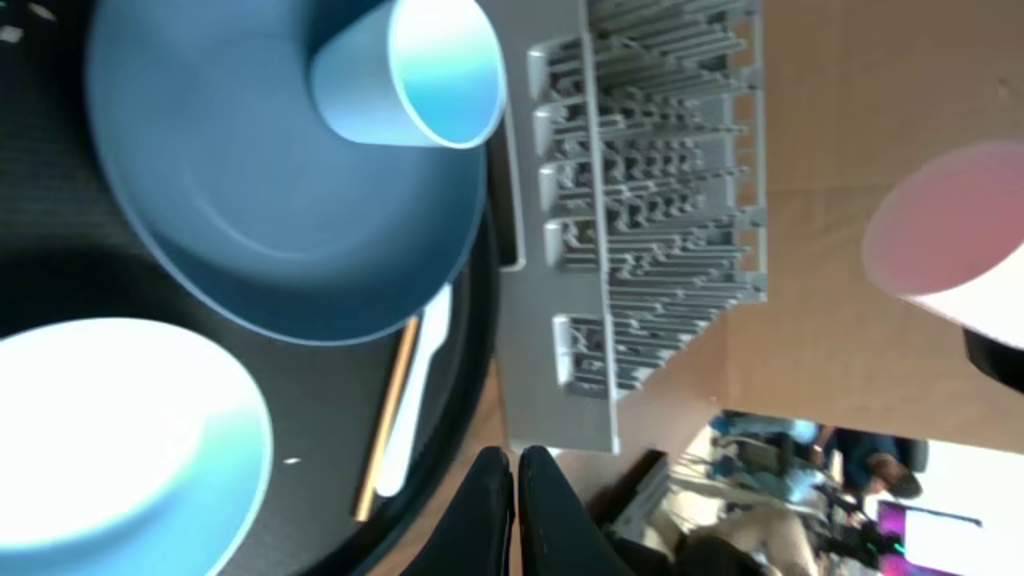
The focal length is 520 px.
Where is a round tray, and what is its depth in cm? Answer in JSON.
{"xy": [322, 383], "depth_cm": 29.9}
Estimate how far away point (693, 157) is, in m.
0.73
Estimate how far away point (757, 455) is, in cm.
345.2
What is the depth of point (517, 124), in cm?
37.1
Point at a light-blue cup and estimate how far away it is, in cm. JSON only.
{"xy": [432, 63], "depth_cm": 28.5}
